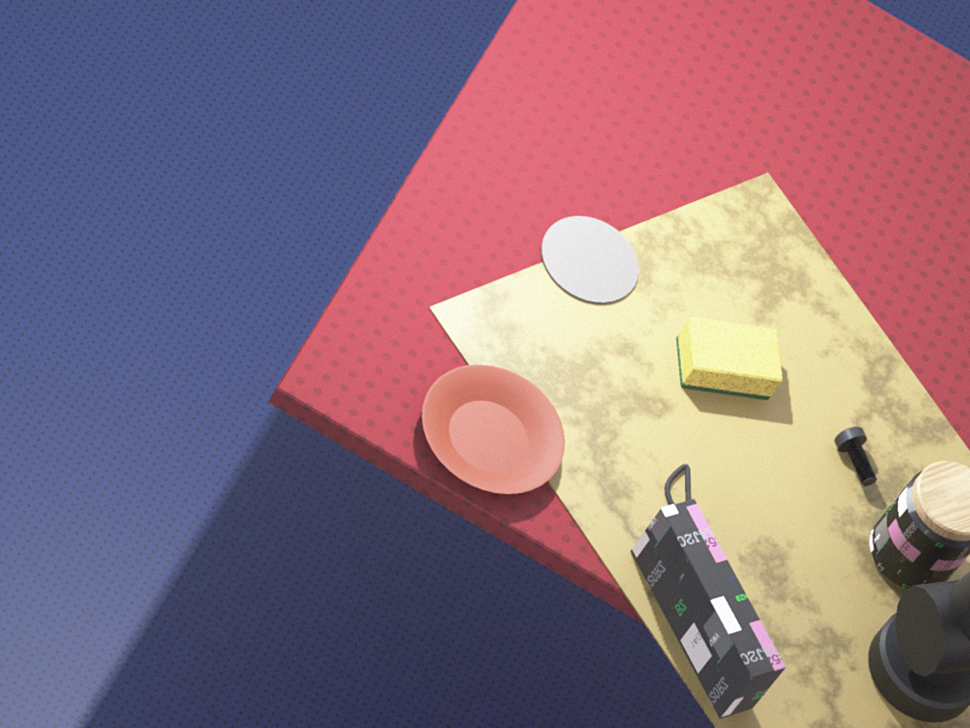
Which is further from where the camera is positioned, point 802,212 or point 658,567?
point 802,212

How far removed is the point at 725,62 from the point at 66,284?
0.813 m

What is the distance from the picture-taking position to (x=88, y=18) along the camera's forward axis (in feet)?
15.486

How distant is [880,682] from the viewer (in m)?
3.798

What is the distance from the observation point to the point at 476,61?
16.018ft

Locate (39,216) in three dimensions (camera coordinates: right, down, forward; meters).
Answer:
(-0.498, -0.165, 4.544)

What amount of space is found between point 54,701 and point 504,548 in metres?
0.571

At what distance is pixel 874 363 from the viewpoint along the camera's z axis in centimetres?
402.4

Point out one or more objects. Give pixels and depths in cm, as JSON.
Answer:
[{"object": "box", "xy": [707, 609], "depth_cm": 370.8}, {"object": "jar", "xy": [925, 527], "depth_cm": 381.0}]

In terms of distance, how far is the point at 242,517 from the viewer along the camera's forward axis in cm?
441.8

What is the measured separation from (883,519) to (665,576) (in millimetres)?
247

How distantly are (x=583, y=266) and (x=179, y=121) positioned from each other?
86.8cm

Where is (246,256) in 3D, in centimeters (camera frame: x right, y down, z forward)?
(-27.0, -12.2, 461.0)

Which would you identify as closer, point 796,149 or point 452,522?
point 796,149

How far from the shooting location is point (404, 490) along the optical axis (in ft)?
14.789

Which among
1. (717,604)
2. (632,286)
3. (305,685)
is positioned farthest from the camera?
(305,685)

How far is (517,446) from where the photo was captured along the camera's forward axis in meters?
3.818

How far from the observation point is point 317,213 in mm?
4677
